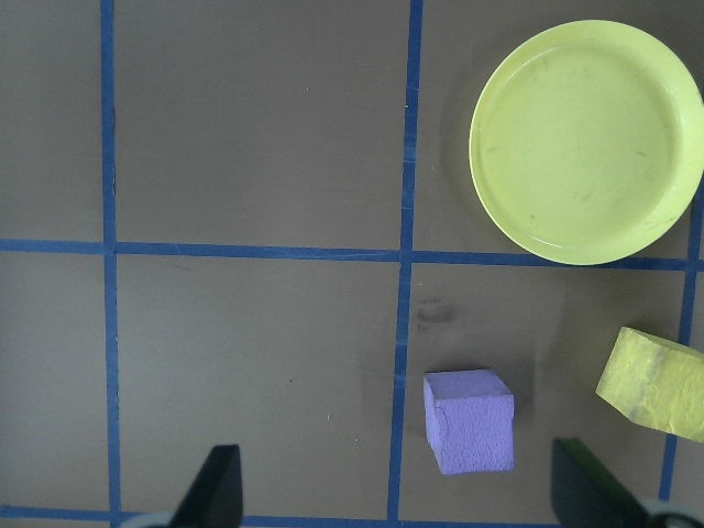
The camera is 41.8 cm above the table.
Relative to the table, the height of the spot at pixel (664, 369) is 6.0 cm.
